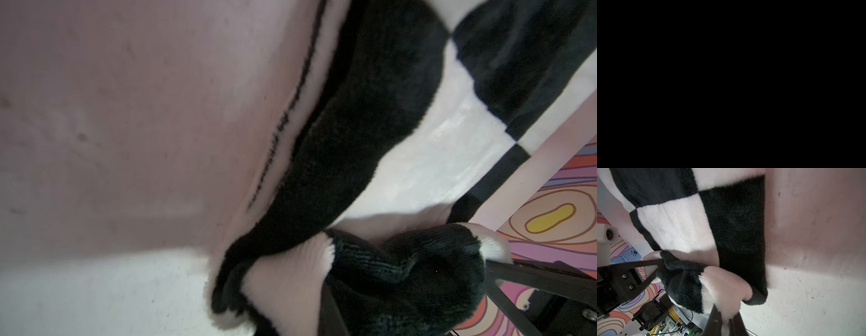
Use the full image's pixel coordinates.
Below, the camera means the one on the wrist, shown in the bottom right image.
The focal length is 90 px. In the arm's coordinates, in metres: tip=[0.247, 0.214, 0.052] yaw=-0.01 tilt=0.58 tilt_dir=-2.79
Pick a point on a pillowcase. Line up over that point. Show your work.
Pillowcase: at (735, 218)
Where the gripper would land: (745, 277)
Gap right in the image ~ -0.013 m
Gap up in the image ~ 0.071 m
Image right, in the arm's axes = (cos(yaw), sin(yaw)) = (cos(-0.01), sin(-0.01)) = (1.000, -0.010)
Image up, in the arm's axes = (-sin(yaw), cos(yaw)) = (0.010, 1.000)
Move = gap right * image right + gap up * image up = -0.013 * (1.000, -0.010) + 0.071 * (0.010, 1.000) = (-0.012, 0.071) m
Target = tip + move = (0.247, 0.214) + (-0.012, 0.071) = (0.235, 0.285) m
Distance to move = sqrt((-0.012)**2 + 0.071**2) = 0.072 m
Lined up to begin with (within 0.02 m)? 0.072 >= 0.02, so no
